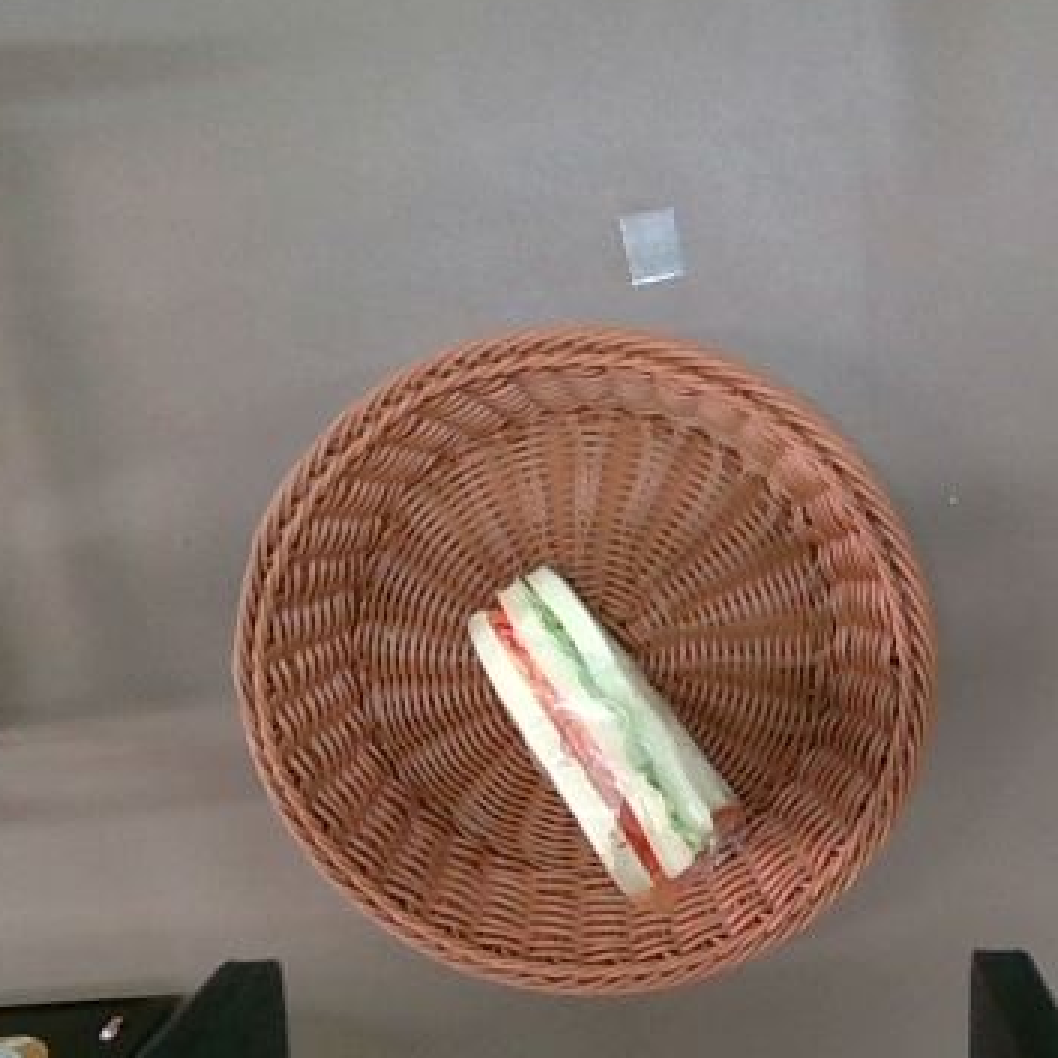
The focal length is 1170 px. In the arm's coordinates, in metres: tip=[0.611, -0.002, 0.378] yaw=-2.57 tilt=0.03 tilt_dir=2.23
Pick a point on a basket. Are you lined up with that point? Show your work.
Basket: at (633, 463)
Spot straight below the gripper: (673, 507)
Error right in the picture ≈ -0.017 m
Error up in the picture ≈ 0.019 m
Picture right, in the arm's axes = (cos(yaw), sin(yaw)) = (cos(-2.57), sin(-2.57)) = (-0.841, -0.541)
Picture up, in the arm's axes = (-sin(yaw), cos(yaw)) = (0.541, -0.841)
Move = error right × picture right + error up × picture up = -0.017 × (-0.841, -0.541) + 0.019 × (0.541, -0.841) = (0.025, -0.007) m
Target = tip + move = (0.611, -0.002) + (0.025, -0.007) = (0.636, -0.009) m
Distance to move = √(0.025² + (-0.007)²) = 0.026 m
Lined up (within 0.02 m)? 0.026 ≥ 0.02, so no
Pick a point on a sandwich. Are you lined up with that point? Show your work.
Sandwich: at (642, 786)
Spot straight below the gripper: (673, 507)
Error right in the picture ≈ -0.011 m
Error up in the picture ≈ -0.093 m
Picture right, in the arm's axes = (cos(yaw), sin(yaw)) = (cos(-2.57), sin(-2.57)) = (-0.841, -0.541)
Picture up, in the arm's axes = (-sin(yaw), cos(yaw)) = (0.541, -0.841)
Move = error right × picture right + error up × picture up = -0.011 × (-0.841, -0.541) + (-0.093) × (0.541, -0.841) = (-0.041, 0.084) m
Target = tip + move = (0.611, -0.002) + (-0.041, 0.084) = (0.570, 0.082) m
Distance to move = √((-0.041)² + 0.084²) = 0.093 m
Lined up (within 0.02 m)? 0.093 ≥ 0.02, so no
